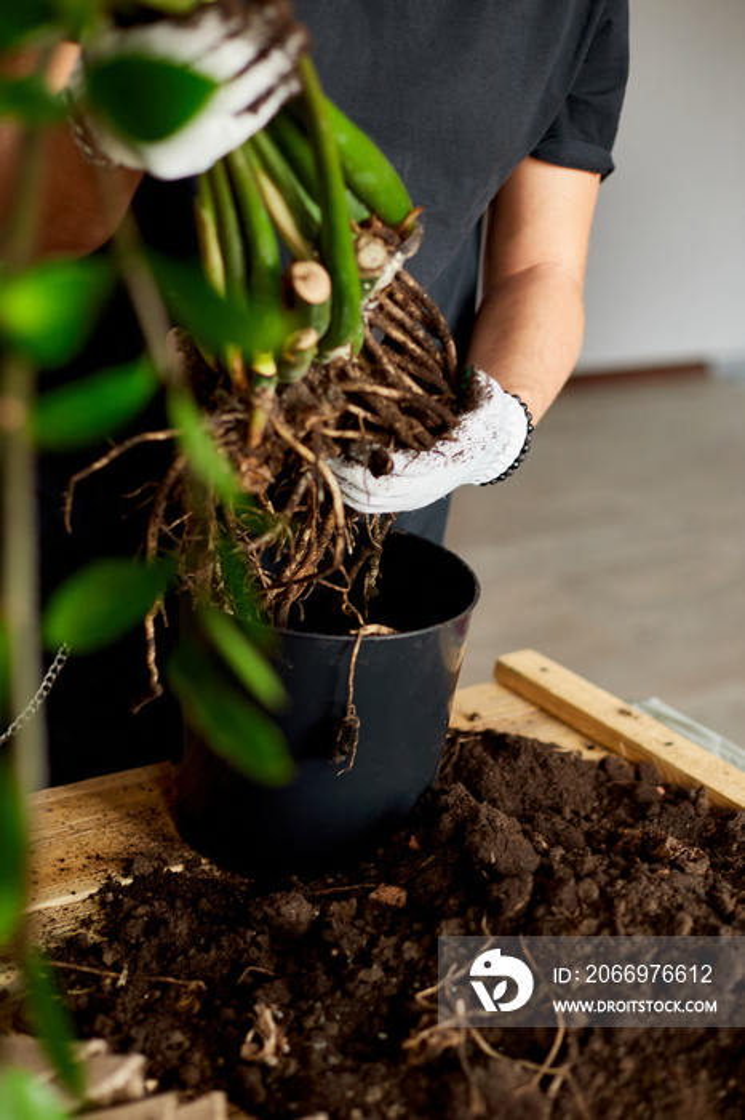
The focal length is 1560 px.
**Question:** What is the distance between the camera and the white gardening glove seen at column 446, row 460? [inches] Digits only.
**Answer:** 46.4

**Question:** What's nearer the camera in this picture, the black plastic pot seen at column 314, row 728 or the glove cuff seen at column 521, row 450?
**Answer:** black plastic pot

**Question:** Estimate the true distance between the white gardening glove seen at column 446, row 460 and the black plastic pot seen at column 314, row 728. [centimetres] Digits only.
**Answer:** 22.8

